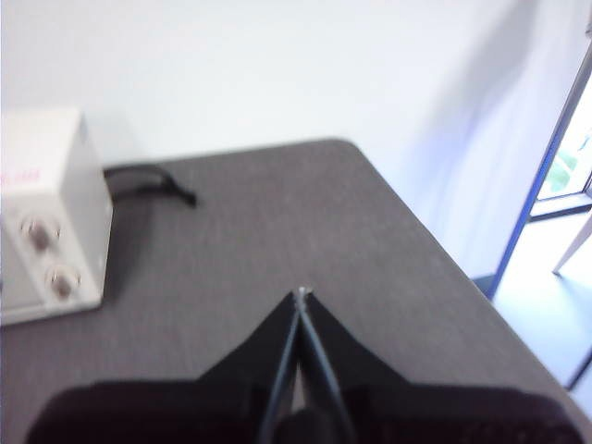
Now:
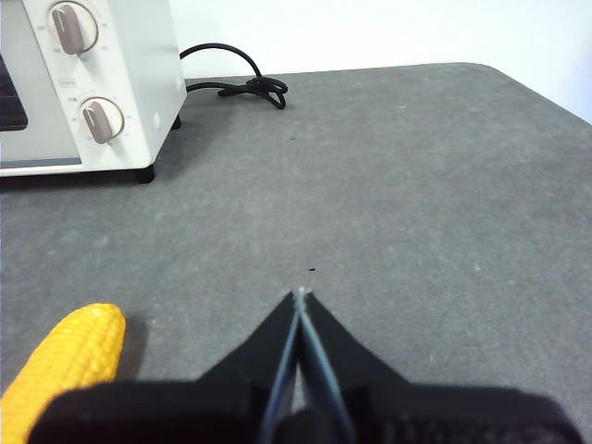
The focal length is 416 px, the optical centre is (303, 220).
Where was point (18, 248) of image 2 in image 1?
[13, 387]
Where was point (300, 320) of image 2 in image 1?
on the gripper
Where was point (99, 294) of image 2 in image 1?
hidden
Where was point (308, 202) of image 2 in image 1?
[223, 312]
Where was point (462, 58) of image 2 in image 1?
[333, 135]
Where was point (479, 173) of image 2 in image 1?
[338, 270]
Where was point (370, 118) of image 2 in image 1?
[263, 214]
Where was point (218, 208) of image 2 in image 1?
[158, 327]
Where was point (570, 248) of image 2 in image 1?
[386, 333]
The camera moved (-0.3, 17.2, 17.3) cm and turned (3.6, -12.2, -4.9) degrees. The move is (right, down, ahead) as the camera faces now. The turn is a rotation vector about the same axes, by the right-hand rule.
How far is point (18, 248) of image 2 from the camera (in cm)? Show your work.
Match in image 1: (13, 387)
Lens distortion: small
Without the rotation = (13, 387) rotated by (-3.6, 12.2, 4.9) degrees = (112, 377)
Shift in y = 377 - 248 = 129 px
Pixels from centre = 377 - 220 = 157 px
Depth = (focal length * move down - pixels from centre * move ahead) / shift = (416 * 17.2 - 157 * 17.3) / 129 = (7155.2 - 2716.1) / 129 = 4439.1 / 129 = 34.4 cm
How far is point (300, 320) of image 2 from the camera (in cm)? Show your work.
Match in image 1: it moves with the camera, so can't triangulate
Estimated depth ≈ 10.9 cm
